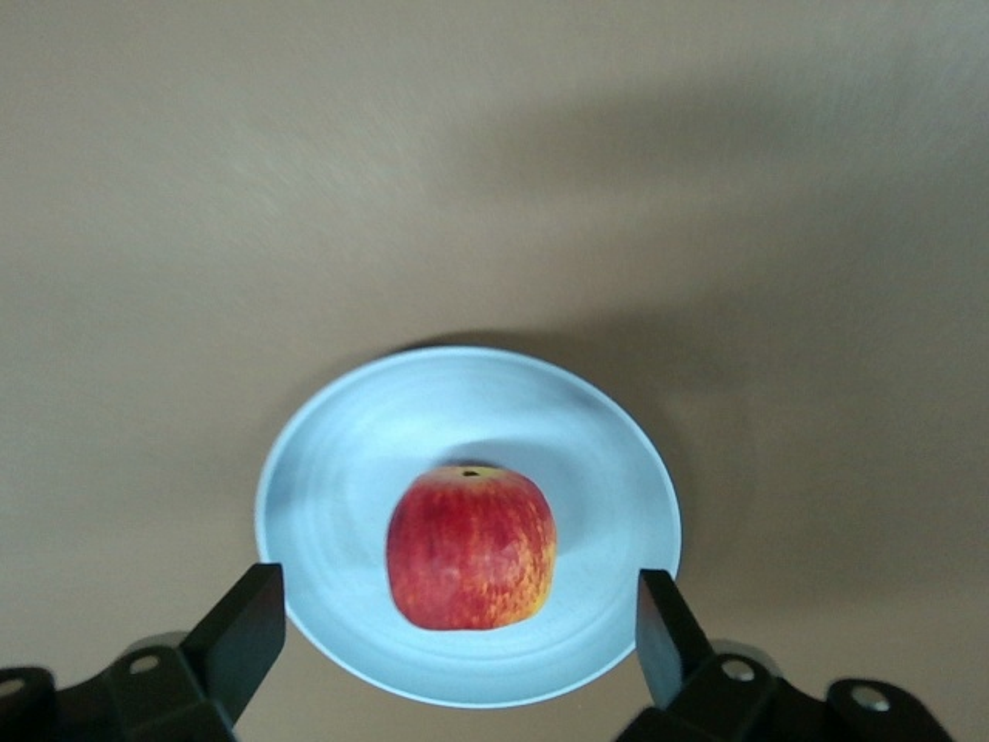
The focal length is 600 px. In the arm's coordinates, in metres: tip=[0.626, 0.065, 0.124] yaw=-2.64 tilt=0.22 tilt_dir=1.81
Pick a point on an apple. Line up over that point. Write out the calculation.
Apple: at (470, 549)
Going straight down, the gripper lands at: (482, 487)
Offset right in the picture ≈ -0.002 m
Offset up in the picture ≈ -0.015 m
Picture right, in the arm's axes = (cos(yaw), sin(yaw)) = (cos(-2.64), sin(-2.64)) = (-0.877, -0.481)
Picture up, in the arm's axes = (-sin(yaw), cos(yaw)) = (0.481, -0.877)
Move = offset right × picture right + offset up × picture up = -0.002 × (-0.877, -0.481) + (-0.015) × (0.481, -0.877) = (-0.005, 0.014) m
New position = tip + move = (0.626, 0.065) + (-0.005, 0.014) = (0.621, 0.079) m
Distance to move = √((-0.005)² + 0.014²) = 0.015 m
Lined up already (within 0.02 m)? 0.015 < 0.02, so yes
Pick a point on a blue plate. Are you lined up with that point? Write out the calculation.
Blue plate: at (334, 462)
Going straight down, the gripper lands at: (482, 487)
Offset right in the picture ≈ -0.075 m
Offset up in the picture ≈ -0.014 m (measured parallel to the ground, though from here the point appears above the landing spot)
Picture right, in the arm's axes = (cos(yaw), sin(yaw)) = (cos(-2.64), sin(-2.64)) = (-0.877, -0.481)
Picture up, in the arm's axes = (-sin(yaw), cos(yaw)) = (0.481, -0.877)
Move = offset right × picture right + offset up × picture up = -0.075 × (-0.877, -0.481) + (-0.014) × (0.481, -0.877) = (0.059, 0.048) m
New position = tip + move = (0.626, 0.065) + (0.059, 0.048) = (0.685, 0.113) m
Distance to move = √(0.059² + 0.048²) = 0.076 m
Lined up (within 0.02 m)? 0.076 ≥ 0.02, so no
